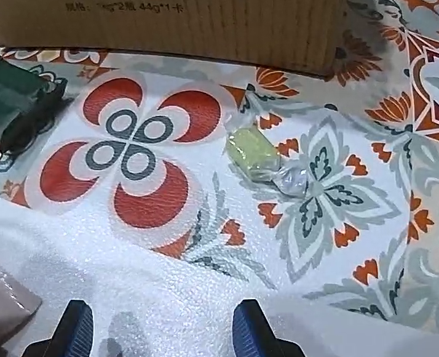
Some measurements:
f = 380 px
Input: Pixel 38,172 — depth? Reply in plain English.
Output: From the lens, pixel 38,172 is about 17.7 cm away.
Input: Relative to the camera, is the candy at 252,150 farther off than pixel 353,311?
Output: Yes
Input: Of pixel 161,119 and pixel 305,234, which one is farther from the camera? Reply in plain English.
Output: Given pixel 305,234 and pixel 161,119, the farther one from the lens is pixel 161,119.
Input: Tell me how far it is between pixel 76,339 and the candy at 252,150. Reply in plain English.
Output: Measured in 3D, the distance from pixel 76,339 to the candy at 252,150 is 10.6 cm.
